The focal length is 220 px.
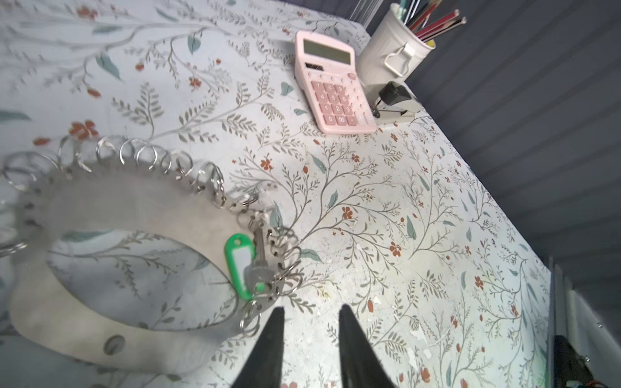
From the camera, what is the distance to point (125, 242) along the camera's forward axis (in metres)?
0.15

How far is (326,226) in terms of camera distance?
0.23 metres

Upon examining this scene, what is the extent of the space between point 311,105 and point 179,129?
0.541 feet

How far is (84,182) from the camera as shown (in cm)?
15.2

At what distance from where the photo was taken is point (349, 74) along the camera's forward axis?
0.36 meters

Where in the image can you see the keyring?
(135, 201)

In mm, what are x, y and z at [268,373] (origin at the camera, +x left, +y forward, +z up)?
(12, 63, -48)

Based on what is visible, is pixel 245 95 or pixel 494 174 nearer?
pixel 245 95

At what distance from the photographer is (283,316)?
8.8 centimetres

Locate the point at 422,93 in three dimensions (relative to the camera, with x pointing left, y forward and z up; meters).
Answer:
(-0.295, 0.572, 0.247)

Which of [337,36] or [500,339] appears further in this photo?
[337,36]

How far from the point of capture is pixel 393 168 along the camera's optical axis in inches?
13.68

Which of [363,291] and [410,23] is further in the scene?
[410,23]

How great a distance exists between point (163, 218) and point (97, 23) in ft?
0.66

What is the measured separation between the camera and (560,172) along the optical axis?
0.44m

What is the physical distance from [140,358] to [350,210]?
8.33 inches

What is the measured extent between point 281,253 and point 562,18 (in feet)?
1.99

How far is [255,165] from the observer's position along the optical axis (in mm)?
225
